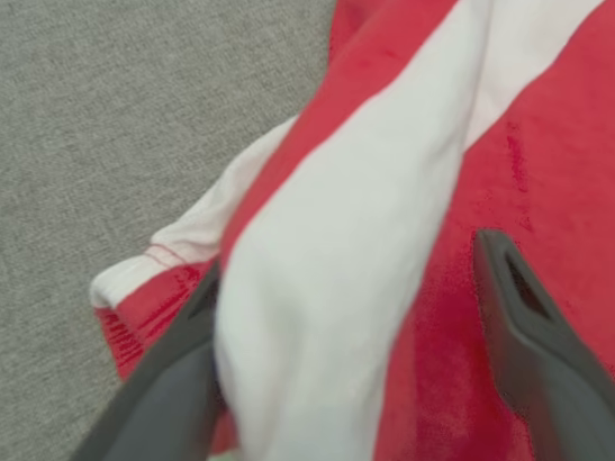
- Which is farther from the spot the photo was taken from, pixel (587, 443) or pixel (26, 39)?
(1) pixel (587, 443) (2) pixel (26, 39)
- 2
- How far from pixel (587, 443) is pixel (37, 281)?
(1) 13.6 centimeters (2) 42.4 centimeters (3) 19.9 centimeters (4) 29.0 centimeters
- 1
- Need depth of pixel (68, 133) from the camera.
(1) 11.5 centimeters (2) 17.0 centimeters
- 2
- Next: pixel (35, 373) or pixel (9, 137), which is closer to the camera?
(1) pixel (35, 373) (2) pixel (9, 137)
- 1
